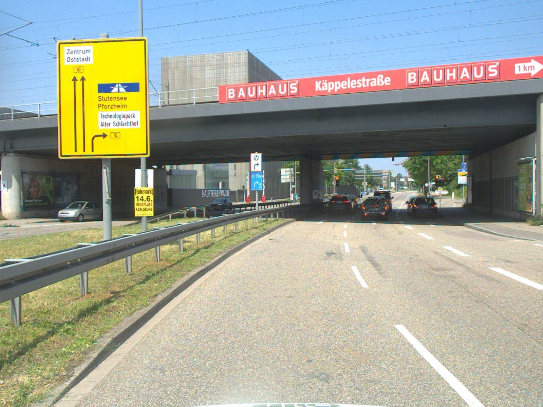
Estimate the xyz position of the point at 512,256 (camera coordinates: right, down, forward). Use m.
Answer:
(6.89, 1.43, 15.71)

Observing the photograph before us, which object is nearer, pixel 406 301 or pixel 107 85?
pixel 406 301

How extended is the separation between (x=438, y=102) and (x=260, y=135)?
35.2 ft

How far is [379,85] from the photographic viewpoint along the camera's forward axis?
96.1 feet

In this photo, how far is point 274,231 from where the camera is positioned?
80.9 feet

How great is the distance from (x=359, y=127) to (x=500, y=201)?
41.7ft

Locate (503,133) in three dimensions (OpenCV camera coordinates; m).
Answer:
(14.12, -4.05, 33.50)

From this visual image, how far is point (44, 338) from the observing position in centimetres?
540

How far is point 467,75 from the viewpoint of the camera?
2772 centimetres

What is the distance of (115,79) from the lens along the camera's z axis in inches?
570

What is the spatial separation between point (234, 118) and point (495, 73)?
1541cm

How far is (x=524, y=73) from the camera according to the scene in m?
26.7

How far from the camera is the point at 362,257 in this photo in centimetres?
1484

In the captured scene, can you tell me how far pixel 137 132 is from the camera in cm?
1449

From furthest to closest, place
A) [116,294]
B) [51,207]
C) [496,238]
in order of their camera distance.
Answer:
[51,207]
[496,238]
[116,294]

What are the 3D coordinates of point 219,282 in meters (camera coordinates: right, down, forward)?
(-0.98, 1.41, 10.24)

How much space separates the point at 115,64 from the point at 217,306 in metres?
8.76

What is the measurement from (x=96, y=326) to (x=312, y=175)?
1851 inches

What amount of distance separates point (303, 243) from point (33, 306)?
41.0 feet

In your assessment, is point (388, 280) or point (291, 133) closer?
point (388, 280)

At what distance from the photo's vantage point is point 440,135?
3385 centimetres

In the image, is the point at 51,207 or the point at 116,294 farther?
the point at 51,207

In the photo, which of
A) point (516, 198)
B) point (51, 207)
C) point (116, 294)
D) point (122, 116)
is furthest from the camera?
point (51, 207)
